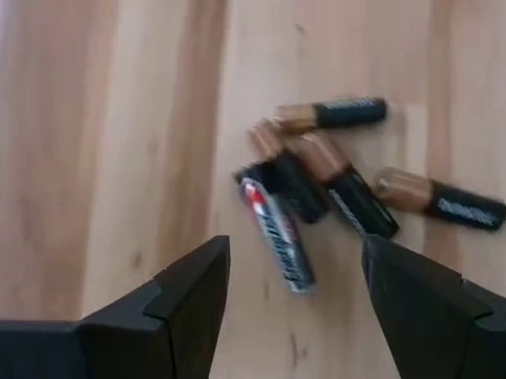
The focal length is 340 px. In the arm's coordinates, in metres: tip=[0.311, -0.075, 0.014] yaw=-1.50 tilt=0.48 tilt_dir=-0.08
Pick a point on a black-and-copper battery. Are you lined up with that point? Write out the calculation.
Black-and-copper battery: at (413, 194)
Going straight down, the gripper lands at: (294, 250)
Error right in the image ≈ 0.047 m
Error up in the image ≈ 0.021 m
Image right, in the arm's axes = (cos(yaw), sin(yaw)) = (cos(-1.50), sin(-1.50)) = (0.071, -0.997)
Image up, in the arm's axes = (-sin(yaw), cos(yaw)) = (0.997, 0.071)
Move = error right · image right + error up · image up = 0.047 · (0.071, -0.997) + 0.021 · (0.997, 0.071) = (0.024, -0.045) m
Goal = tip + move = (0.311, -0.075) + (0.024, -0.045) = (0.335, -0.120) m
Distance to move = √(0.024² + (-0.045)²) = 0.051 m
Lined up (within 0.02 m)? 0.051 ≥ 0.02, so no
